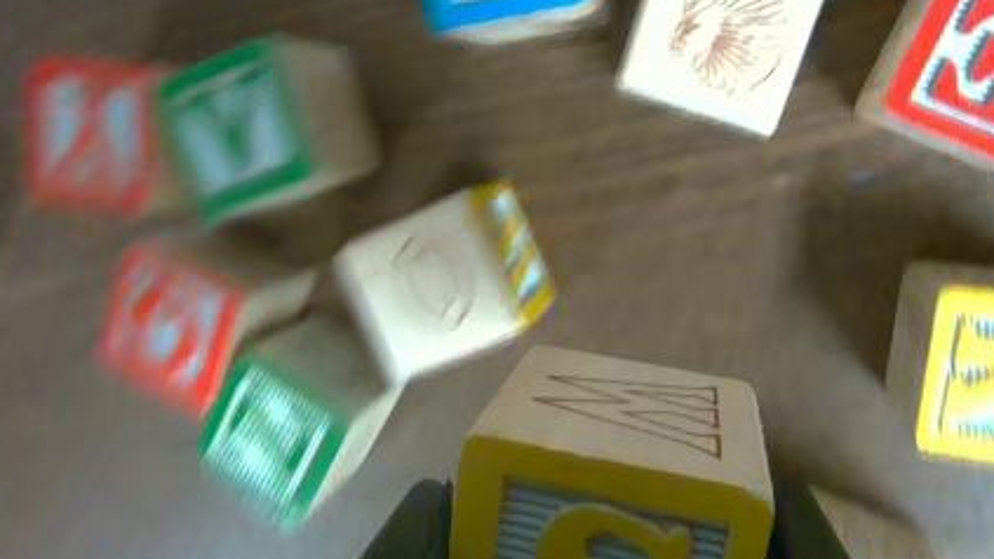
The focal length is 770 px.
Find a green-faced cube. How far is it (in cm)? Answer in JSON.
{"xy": [269, 130], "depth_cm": 15.5}
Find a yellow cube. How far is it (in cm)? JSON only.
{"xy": [612, 503], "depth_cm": 6.9}
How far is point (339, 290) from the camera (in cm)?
19.1
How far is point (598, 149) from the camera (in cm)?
17.3
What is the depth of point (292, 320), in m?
0.187
